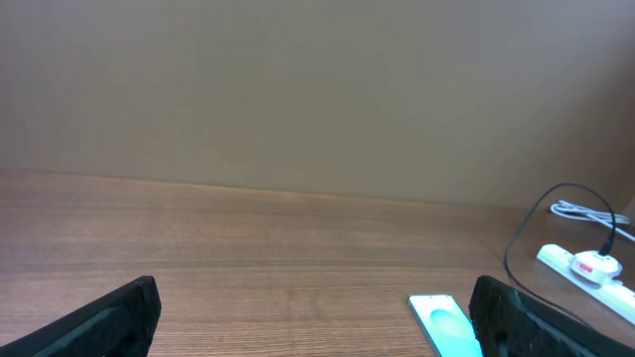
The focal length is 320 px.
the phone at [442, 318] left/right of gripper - Right.
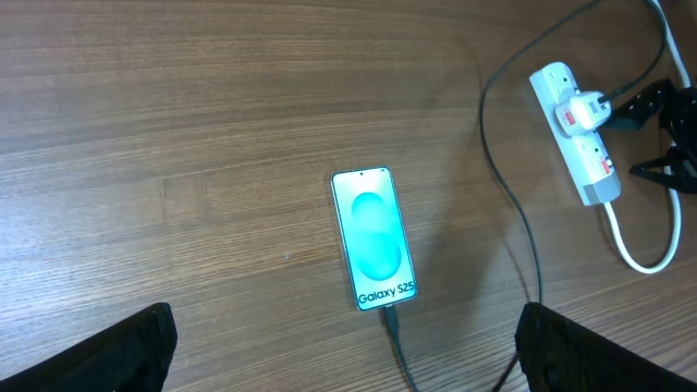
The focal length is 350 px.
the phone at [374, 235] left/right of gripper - Right.
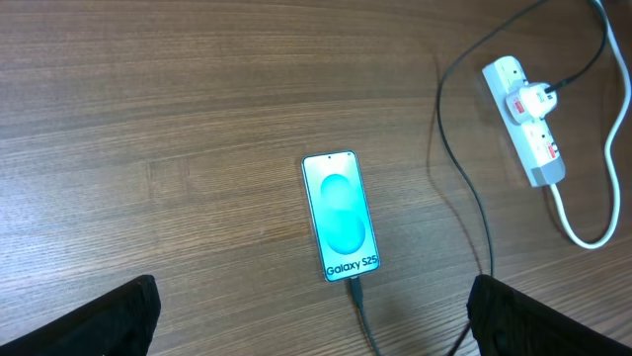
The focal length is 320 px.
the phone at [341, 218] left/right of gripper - Right.
